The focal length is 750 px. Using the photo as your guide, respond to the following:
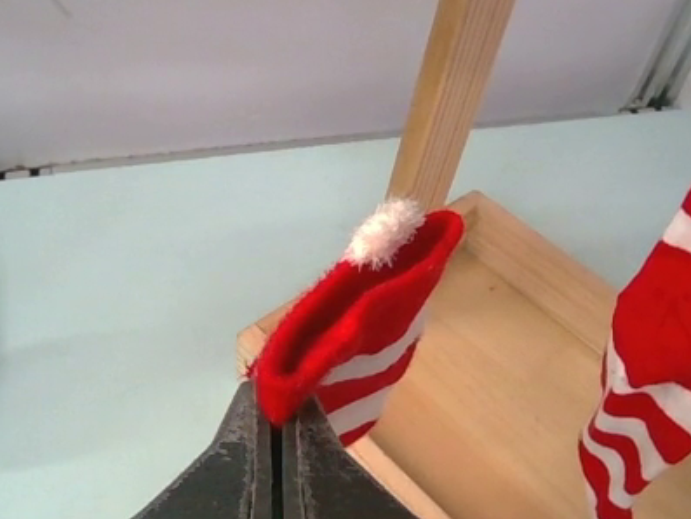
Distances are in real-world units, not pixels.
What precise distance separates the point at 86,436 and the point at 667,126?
63.0 centimetres

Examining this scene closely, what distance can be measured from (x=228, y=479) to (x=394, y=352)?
6.9 cm

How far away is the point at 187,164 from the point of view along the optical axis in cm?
66.1

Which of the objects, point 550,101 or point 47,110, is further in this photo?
point 550,101

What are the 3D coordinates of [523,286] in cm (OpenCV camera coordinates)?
(13.5, 2.2, 58.9)

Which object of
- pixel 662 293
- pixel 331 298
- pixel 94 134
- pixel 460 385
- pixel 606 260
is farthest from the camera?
pixel 94 134

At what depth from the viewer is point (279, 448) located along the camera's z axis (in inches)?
4.27

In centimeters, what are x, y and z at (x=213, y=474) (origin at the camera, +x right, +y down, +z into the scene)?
(-1.7, 2.8, 9.4)

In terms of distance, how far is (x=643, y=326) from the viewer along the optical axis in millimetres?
270

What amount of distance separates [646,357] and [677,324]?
1.6 centimetres

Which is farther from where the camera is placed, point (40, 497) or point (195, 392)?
point (195, 392)

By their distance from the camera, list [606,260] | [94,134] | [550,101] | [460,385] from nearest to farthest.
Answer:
1. [460,385]
2. [606,260]
3. [94,134]
4. [550,101]

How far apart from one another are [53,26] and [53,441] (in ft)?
1.142

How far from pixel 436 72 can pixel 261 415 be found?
312mm

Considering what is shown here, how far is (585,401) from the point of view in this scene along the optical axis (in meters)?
0.533

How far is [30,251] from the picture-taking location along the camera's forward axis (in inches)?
22.51

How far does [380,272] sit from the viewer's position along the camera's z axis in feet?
0.476

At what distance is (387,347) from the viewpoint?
15.2cm

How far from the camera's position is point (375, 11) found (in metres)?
0.695

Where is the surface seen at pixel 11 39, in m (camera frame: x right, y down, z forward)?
(-0.277, -0.182, 0.612)

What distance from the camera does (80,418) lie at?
18.81 inches

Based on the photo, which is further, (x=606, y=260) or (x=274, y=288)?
(x=606, y=260)
